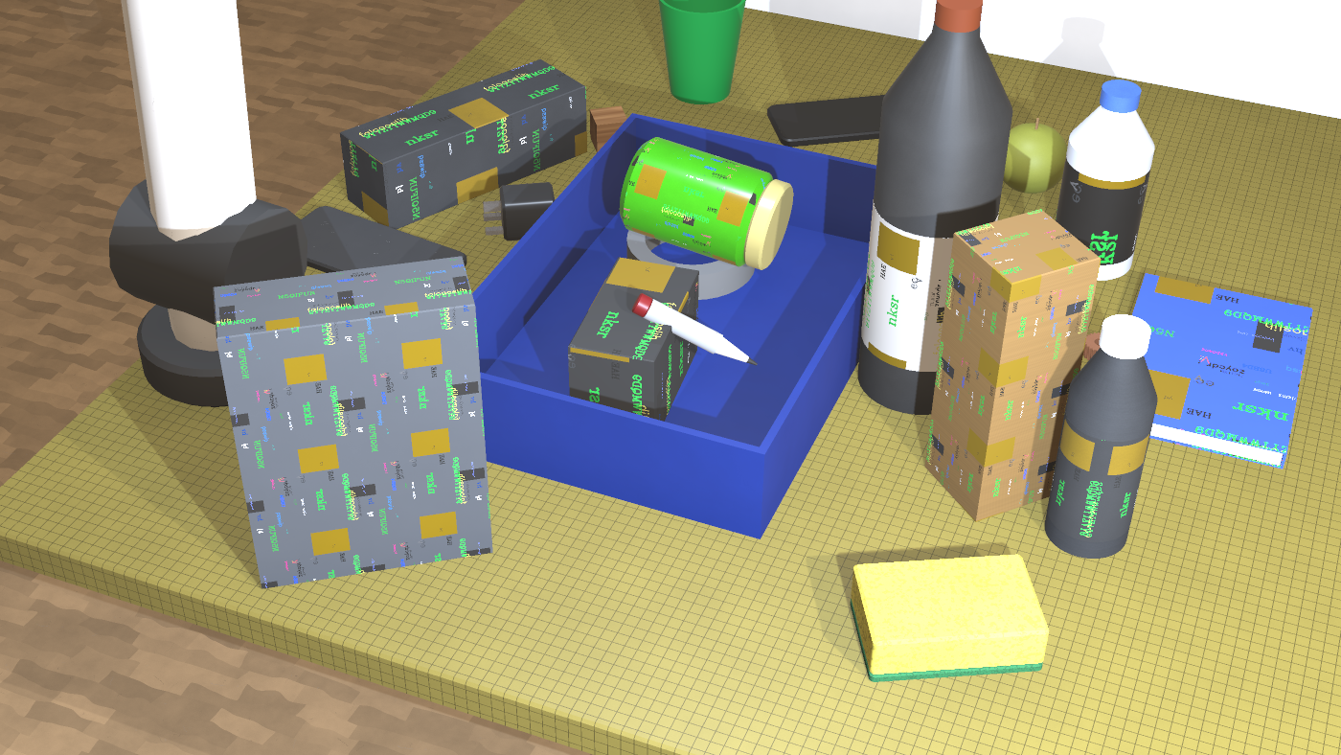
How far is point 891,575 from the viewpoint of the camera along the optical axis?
1130mm

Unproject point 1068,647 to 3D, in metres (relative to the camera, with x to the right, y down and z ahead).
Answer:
(0.252, 0.171, 1.131)

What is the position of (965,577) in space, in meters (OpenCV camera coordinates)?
(0.187, 0.126, 1.130)

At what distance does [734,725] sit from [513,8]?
3024mm

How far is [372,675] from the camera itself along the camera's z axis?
3.726ft

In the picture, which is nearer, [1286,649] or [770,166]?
[1286,649]

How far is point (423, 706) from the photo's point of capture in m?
2.298

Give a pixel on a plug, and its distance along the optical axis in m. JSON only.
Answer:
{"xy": [518, 209], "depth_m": 1.475}

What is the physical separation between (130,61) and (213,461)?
283mm

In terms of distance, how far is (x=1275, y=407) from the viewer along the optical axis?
4.275ft

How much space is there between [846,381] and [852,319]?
0.057 meters

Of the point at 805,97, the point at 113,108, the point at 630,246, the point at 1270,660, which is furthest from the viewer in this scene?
the point at 113,108

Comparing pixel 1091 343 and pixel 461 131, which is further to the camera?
pixel 461 131

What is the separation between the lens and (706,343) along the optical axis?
1.274 m

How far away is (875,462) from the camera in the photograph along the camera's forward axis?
1273 mm

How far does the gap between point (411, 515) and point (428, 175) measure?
0.433 meters

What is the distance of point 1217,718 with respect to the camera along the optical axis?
108.5cm

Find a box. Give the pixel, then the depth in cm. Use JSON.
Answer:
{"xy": [464, 144], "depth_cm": 151.2}

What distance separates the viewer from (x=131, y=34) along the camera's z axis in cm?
118.1
